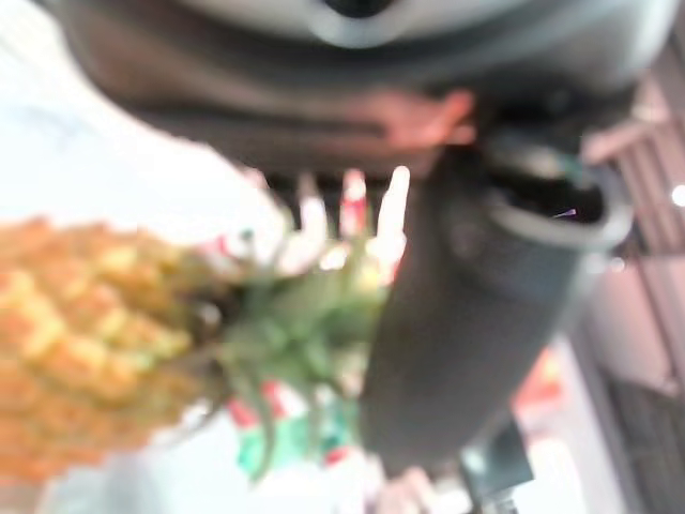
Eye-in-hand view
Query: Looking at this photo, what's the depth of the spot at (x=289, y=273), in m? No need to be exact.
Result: 0.14 m
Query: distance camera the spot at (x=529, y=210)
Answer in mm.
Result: 55 mm
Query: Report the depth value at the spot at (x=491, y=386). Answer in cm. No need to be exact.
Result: 6 cm
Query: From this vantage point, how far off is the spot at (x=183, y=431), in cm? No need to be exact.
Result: 15 cm
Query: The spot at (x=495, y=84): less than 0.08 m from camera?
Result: Yes
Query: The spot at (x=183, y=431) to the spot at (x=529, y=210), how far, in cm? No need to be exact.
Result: 16 cm
